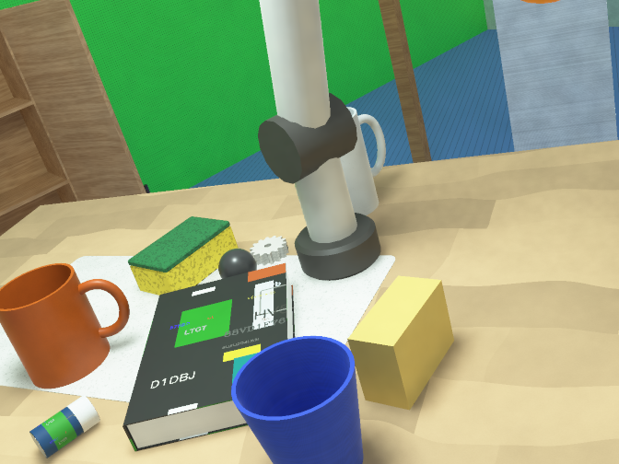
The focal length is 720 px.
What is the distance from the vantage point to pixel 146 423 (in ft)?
1.800

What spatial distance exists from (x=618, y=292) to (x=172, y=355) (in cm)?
37.0

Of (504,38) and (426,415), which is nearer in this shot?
(426,415)

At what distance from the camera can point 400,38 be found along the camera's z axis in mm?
2367

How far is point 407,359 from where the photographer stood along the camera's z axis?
51.4 centimetres

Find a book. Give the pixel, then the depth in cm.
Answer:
[204, 354], 60.2 cm

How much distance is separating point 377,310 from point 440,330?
5.6 centimetres

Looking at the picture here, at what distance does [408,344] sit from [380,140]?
0.379 meters

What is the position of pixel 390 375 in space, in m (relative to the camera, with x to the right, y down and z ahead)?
(0.057, 0.102, 0.513)

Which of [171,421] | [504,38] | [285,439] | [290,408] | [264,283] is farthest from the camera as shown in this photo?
[504,38]

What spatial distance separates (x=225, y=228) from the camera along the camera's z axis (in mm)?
797

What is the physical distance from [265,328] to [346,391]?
0.183m

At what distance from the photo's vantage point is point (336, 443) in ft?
1.478

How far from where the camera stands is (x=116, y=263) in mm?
880

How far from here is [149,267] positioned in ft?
2.475

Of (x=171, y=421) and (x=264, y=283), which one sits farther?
(x=264, y=283)

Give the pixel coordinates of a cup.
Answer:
(297, 389)

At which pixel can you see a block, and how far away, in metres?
(402,342), 0.506 metres

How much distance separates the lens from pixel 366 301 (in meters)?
0.660

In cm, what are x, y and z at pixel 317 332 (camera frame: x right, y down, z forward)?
(0.7, 8.9, 63.7)

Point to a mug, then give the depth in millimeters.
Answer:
(56, 323), 644 millimeters
